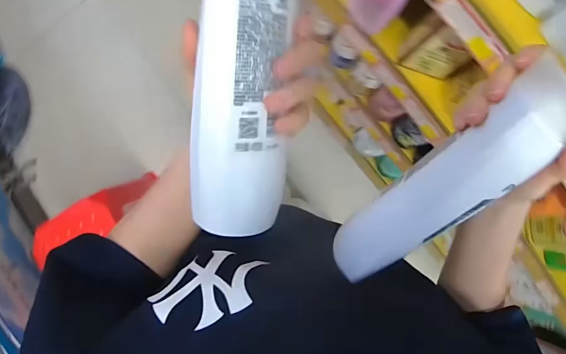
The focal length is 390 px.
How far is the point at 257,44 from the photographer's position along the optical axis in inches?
8.40

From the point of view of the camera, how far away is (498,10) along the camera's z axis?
0.357 meters

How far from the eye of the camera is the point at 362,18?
1.950 feet

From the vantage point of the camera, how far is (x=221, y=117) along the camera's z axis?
0.222m

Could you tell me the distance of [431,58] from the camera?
0.548m

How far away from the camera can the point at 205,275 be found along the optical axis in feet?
0.857

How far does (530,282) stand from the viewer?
72.7 centimetres

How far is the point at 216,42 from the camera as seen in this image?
21.0cm

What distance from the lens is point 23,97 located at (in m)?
1.266
